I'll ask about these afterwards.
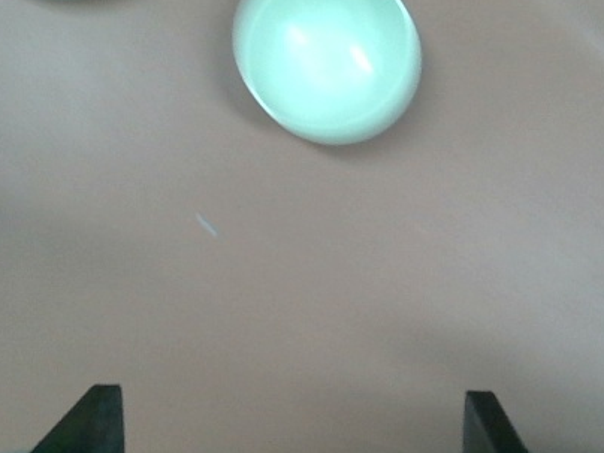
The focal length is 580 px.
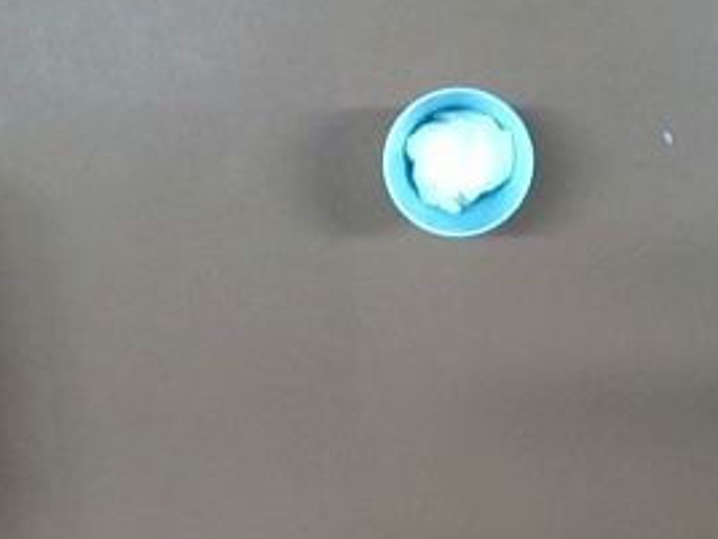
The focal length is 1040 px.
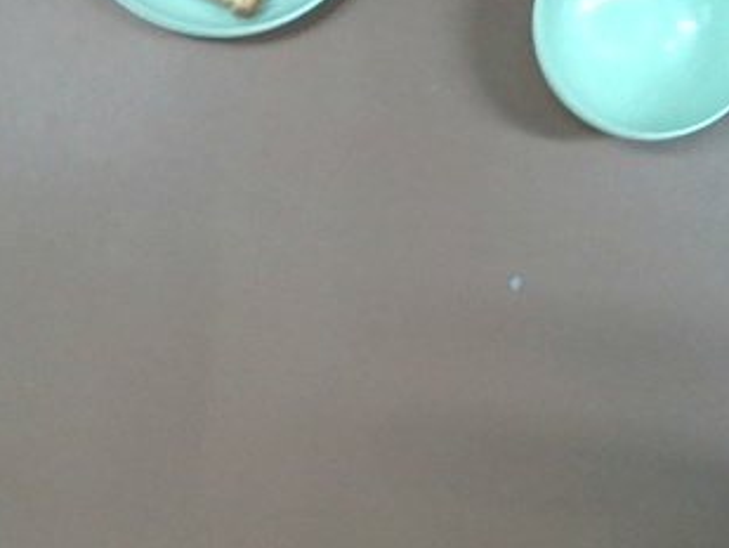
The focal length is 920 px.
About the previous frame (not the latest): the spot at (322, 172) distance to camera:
0.626 meters
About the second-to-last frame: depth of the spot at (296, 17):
0.614 meters
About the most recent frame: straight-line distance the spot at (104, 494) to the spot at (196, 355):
0.112 meters
